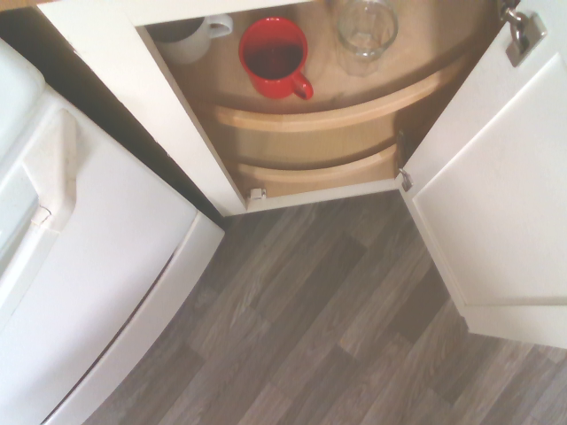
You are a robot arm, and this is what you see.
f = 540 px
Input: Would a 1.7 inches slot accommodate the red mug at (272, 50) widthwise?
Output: Nope
